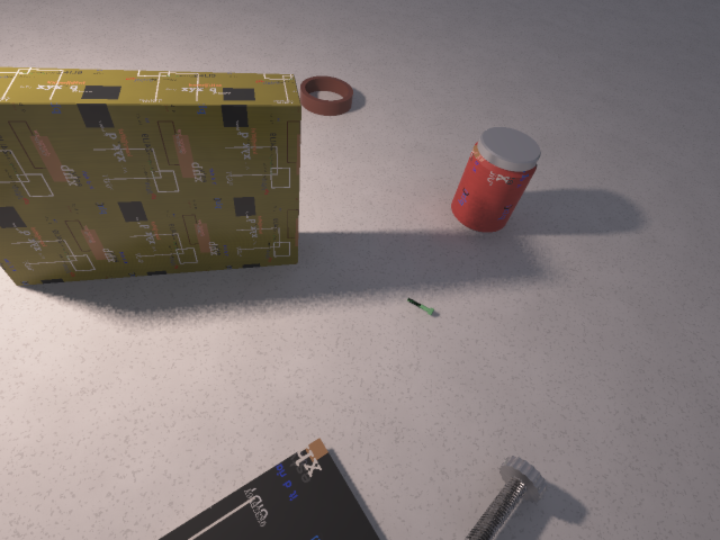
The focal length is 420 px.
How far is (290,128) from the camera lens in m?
0.365

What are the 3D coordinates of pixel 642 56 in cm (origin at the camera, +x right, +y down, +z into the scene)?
(73.9, -55.7, 109.8)

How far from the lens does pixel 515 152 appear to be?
1.662ft

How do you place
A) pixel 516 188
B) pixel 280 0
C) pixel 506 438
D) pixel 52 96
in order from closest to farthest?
1. pixel 52 96
2. pixel 506 438
3. pixel 516 188
4. pixel 280 0

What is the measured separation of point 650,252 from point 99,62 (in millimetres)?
951

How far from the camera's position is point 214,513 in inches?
12.81

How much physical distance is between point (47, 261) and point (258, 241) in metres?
0.208

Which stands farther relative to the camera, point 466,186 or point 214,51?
point 214,51

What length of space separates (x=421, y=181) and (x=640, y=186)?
0.389 meters

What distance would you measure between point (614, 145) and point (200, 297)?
775mm

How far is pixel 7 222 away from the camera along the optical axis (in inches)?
14.89

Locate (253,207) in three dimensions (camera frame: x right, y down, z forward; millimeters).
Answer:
(-107, -63, 425)

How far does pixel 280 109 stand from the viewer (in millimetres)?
349

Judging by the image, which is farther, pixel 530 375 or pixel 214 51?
pixel 214 51

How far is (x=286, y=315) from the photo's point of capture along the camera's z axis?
1.512 ft

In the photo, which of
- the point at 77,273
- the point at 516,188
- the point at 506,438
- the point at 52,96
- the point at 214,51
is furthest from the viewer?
the point at 214,51

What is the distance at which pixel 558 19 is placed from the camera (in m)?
1.198

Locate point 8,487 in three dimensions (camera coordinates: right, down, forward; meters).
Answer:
(-0.275, 0.170, 0.329)

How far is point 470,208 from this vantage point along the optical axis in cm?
56.1

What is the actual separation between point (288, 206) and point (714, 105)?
3.540 feet

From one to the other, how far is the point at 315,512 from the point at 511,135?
1.542ft

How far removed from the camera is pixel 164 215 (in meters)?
0.409

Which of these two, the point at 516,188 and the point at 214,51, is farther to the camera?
the point at 214,51
